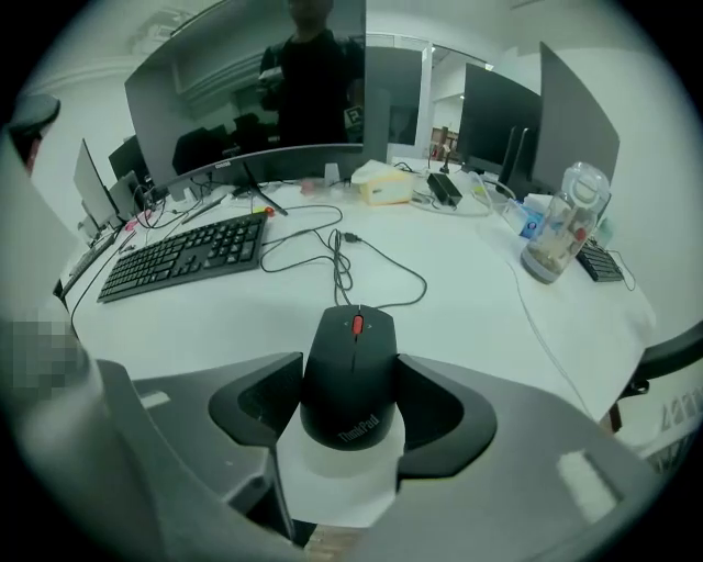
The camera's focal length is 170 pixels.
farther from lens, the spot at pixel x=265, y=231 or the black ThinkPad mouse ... the spot at pixel x=265, y=231
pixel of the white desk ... x=462, y=295
